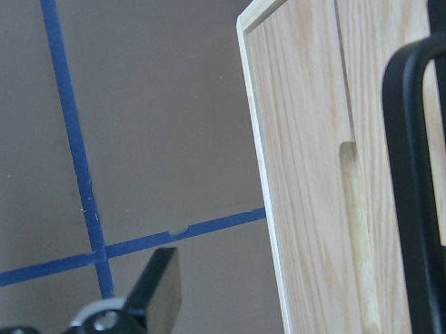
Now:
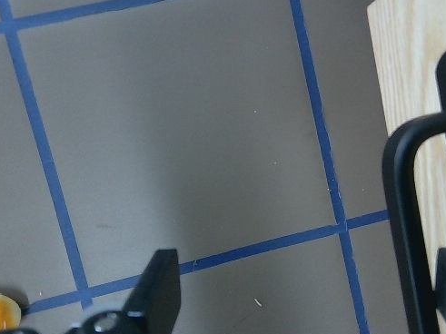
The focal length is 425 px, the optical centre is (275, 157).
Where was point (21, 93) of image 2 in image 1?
out of view
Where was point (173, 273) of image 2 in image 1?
on the gripper
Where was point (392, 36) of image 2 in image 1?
moved
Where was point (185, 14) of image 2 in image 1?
out of view
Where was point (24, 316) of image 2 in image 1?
out of view
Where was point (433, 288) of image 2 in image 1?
on the gripper
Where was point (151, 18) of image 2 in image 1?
out of view
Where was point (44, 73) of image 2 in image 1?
out of view
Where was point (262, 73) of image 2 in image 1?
out of view
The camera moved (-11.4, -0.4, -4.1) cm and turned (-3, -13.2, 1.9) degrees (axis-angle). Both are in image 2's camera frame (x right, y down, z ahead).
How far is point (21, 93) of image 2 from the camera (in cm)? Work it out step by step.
Match in image 1: out of view, so can't triangulate
Depth by eye: about 34.6 cm
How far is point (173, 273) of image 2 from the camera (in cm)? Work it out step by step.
Match in image 1: it moves with the camera, so can't triangulate
Depth by eye: about 13.5 cm
